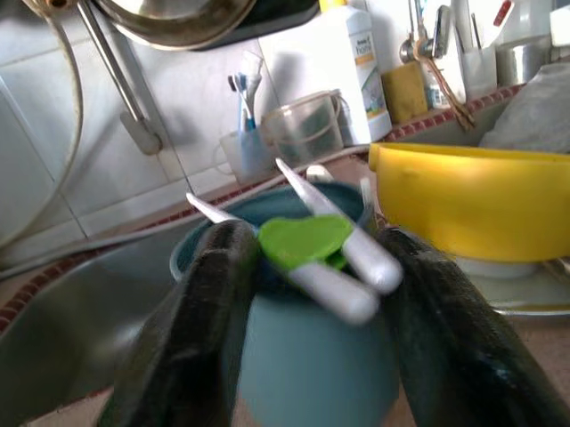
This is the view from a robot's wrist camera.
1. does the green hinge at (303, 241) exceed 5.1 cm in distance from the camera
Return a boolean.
true
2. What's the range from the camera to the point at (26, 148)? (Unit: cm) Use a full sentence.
The distance between the camera and the point at (26, 148) comes out to 52.3 cm.
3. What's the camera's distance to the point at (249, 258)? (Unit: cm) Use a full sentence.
In this image, the depth of the point at (249, 258) is roughly 8.7 cm.
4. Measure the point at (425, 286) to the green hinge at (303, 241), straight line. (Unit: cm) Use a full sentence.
The real-world distance between the point at (425, 286) and the green hinge at (303, 241) is approximately 3.3 cm.
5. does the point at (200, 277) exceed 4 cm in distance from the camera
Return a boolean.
true
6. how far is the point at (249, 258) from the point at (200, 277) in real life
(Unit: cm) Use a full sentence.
The distance of the point at (200, 277) from the point at (249, 258) is about 2.0 cm.
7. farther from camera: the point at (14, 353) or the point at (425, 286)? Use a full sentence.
Between the point at (14, 353) and the point at (425, 286), the greater distance from the camera belongs to the point at (14, 353).
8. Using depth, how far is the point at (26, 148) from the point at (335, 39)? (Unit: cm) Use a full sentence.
The real-world distance between the point at (26, 148) and the point at (335, 39) is approximately 47.5 cm.
